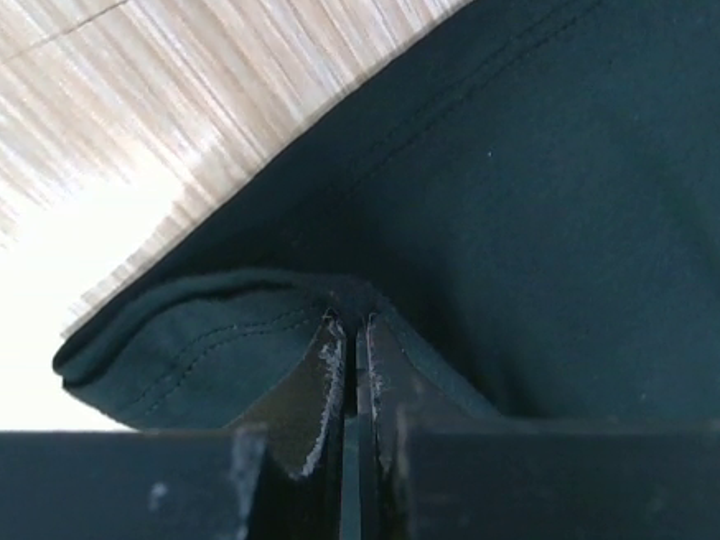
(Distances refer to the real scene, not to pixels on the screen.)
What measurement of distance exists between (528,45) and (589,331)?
4.42 inches

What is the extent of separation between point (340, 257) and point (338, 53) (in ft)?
0.199

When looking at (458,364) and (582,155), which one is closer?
(582,155)

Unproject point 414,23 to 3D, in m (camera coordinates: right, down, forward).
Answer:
(0.014, -0.064, 0.165)

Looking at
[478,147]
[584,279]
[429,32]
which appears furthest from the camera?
[584,279]

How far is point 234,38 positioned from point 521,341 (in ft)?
0.464

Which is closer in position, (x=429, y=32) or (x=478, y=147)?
(x=429, y=32)

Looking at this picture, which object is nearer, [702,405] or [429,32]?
[429,32]

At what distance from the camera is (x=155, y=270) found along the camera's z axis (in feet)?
0.597

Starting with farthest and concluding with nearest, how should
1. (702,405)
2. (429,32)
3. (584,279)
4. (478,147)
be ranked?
(702,405)
(584,279)
(478,147)
(429,32)

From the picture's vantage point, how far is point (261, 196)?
0.179 meters

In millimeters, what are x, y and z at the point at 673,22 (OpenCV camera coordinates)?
(91, -72, 184)

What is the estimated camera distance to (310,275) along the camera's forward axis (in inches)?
7.65

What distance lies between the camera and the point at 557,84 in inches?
7.25

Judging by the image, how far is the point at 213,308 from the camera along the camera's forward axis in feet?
0.615

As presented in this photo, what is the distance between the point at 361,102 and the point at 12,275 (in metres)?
0.104

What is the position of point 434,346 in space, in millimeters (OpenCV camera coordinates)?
(25, 26, 222)

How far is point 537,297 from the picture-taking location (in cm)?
22.3

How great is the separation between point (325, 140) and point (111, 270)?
6.9cm

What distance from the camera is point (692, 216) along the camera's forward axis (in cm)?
22.4

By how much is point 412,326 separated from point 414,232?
3.5 cm

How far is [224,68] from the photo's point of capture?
15.9cm

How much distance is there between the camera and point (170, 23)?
15.1 cm
